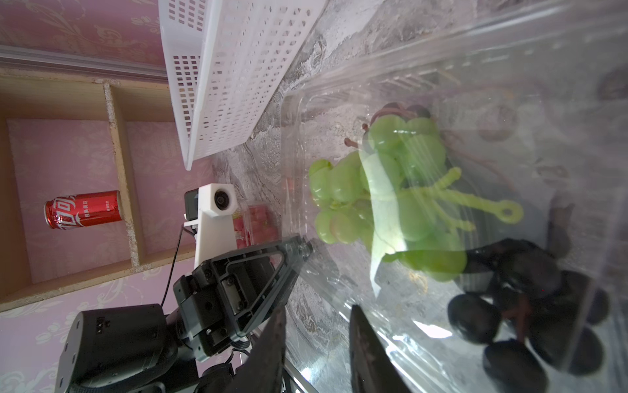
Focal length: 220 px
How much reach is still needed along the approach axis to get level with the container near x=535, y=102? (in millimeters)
About 48mm, forward only.
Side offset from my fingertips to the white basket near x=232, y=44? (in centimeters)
From here, 6.5cm to the left.
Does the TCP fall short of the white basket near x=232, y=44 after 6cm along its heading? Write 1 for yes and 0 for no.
1
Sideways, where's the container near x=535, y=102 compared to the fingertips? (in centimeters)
About 10.2cm to the right.
